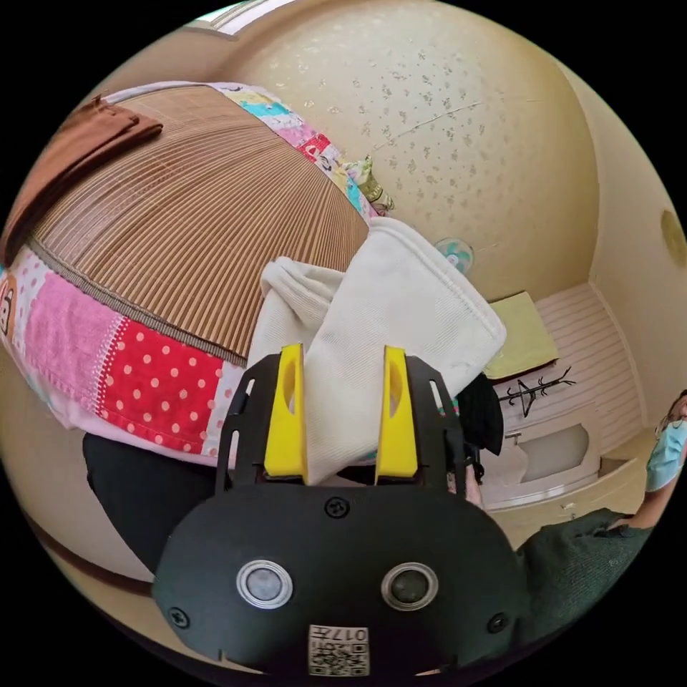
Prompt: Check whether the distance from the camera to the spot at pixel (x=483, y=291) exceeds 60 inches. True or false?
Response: true

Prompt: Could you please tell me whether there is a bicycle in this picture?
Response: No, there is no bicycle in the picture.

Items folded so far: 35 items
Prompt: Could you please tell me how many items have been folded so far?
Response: So far, 35 items have been folded.

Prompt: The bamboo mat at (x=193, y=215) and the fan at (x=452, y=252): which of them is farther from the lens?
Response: the fan

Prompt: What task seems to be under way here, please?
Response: Handling or folding white fabric

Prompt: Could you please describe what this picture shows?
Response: A black gripper with yellow fingers is in front of a white piece of fabric in a bedroom, beside a bed with a brown slatted mat and colourful patchwork bedding.

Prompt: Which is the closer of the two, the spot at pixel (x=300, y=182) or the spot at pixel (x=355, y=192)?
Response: the spot at pixel (x=300, y=182)

